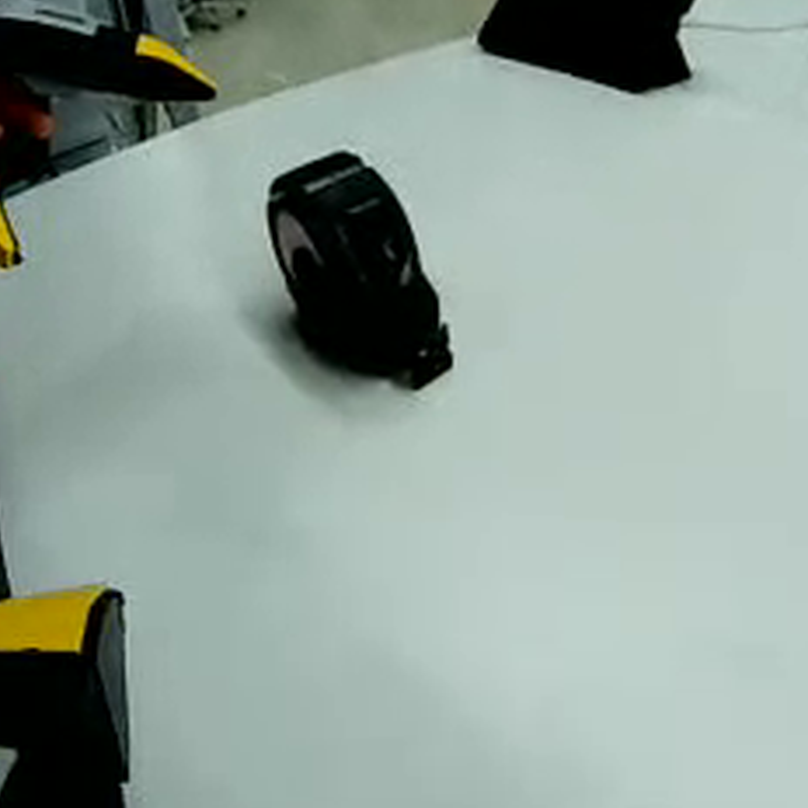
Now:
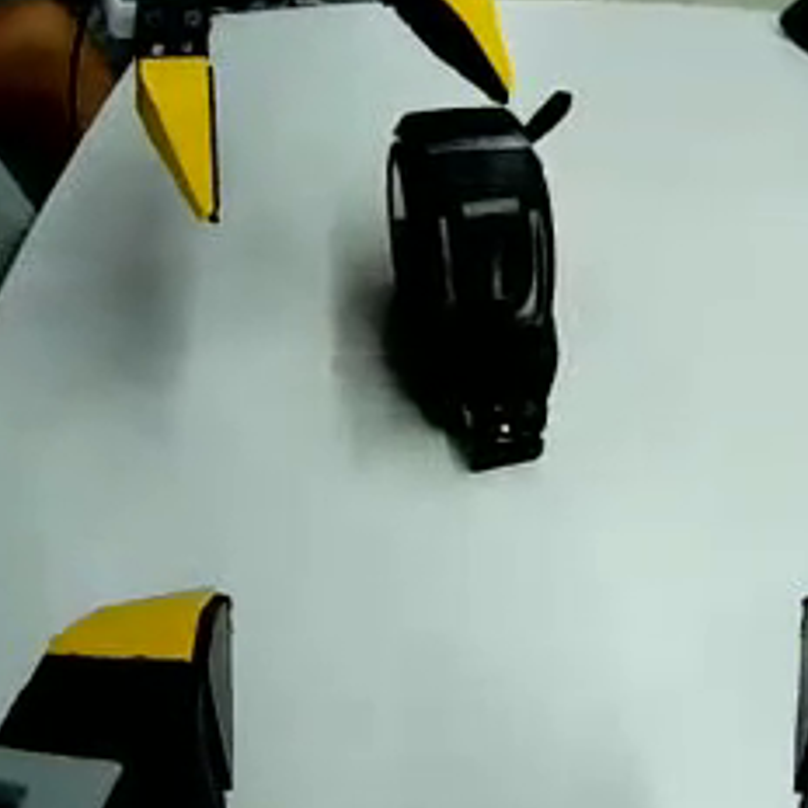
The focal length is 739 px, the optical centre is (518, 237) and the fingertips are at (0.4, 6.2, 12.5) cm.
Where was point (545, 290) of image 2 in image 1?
[413, 259]
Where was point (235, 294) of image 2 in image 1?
[175, 357]
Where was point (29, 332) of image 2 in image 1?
[23, 445]
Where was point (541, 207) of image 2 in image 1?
[392, 203]
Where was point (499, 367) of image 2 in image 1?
[406, 311]
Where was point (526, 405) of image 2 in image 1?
[430, 333]
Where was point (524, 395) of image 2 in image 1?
[427, 326]
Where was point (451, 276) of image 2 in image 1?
[357, 264]
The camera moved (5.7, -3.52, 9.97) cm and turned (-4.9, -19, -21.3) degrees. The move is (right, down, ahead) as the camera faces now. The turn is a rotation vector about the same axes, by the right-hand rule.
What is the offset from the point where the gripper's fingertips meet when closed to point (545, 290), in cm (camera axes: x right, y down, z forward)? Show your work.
Same point in image 1: (413, 259)
Lens distortion: small
With the camera's turn undone = (413, 259) rotated by (4.9, 19, 21.3) degrees = (666, 202)
Parallax in x = 666 - 545 = 121 px
Pixels from centre = 666 - 518 = 148 px
Depth = (focal length * move right - pixels from centre * move ahead) / parallax = (739 * 5.7 - 148 * 9.97) / 121 = (4212.3 - 1475.56) / 121 = 2736.74 / 121 = 22.6 cm
Right of the camera = (x - centre x) * depth / focal length = (545 - 518) * 22.6 / 739 = 0.8 cm
Down from the camera = (y - centre y) * depth / focal length = (290 - 237) * 22.6 / 739 = 1.6 cm
Offset = (right, down, depth) - fingertips = (0.8, 1.6, 22.6) - (0.4, 6.2, 12.5) = (0.4, -4.6, 10.1) cm
Between the fingers? no
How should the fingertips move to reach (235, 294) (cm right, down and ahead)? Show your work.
Same point in image 1: (175, 357)
Lens distortion: too large to triangulate
Depth ~ 28.3 cm
Right of the camera ~ -11.4 cm
Down from the camera ~ 2.3 cm
Offset = (right, down, depth) - fingertips = (-11.4, 2.3, 28.3) - (0.4, 6.2, 12.5) = (-11.8, -3.9, 15.8) cm
Between the fingers? no
